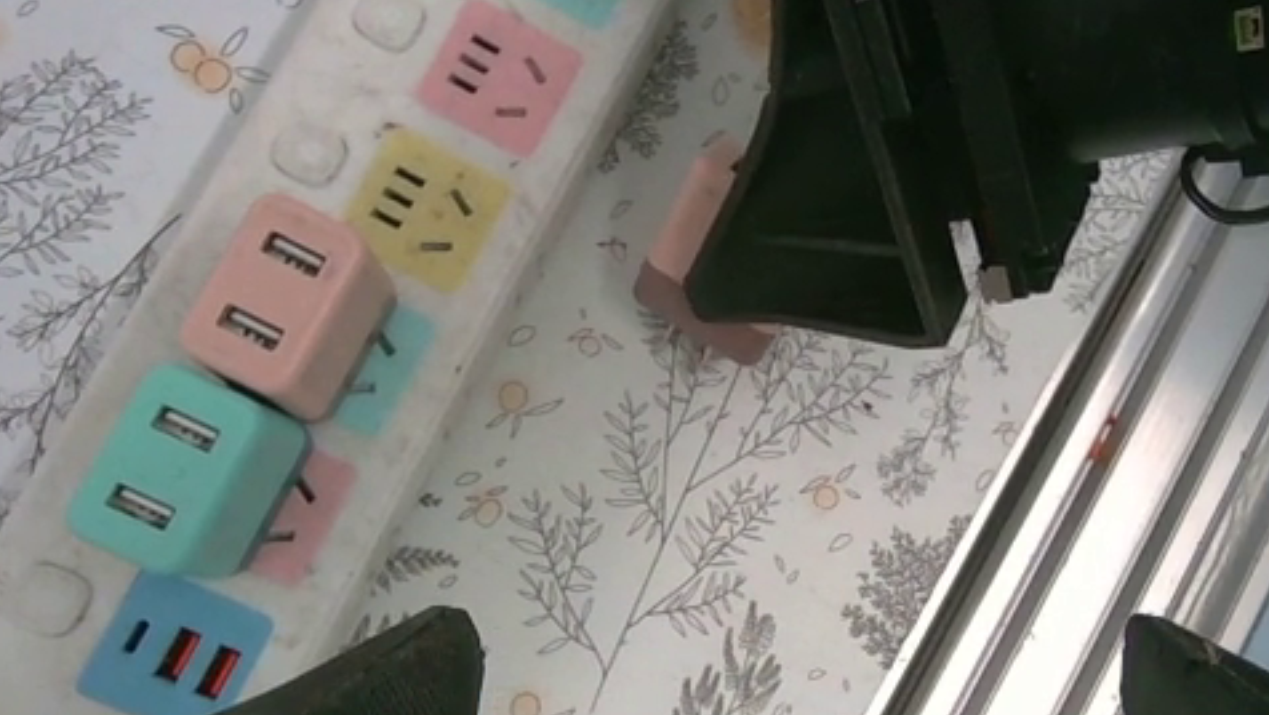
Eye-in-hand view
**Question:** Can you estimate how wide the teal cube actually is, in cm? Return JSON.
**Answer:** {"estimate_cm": 4.0}

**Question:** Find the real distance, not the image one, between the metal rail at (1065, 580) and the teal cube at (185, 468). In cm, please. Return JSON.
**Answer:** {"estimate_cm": 24.8}

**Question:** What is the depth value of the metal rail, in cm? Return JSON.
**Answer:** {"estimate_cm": 33.5}

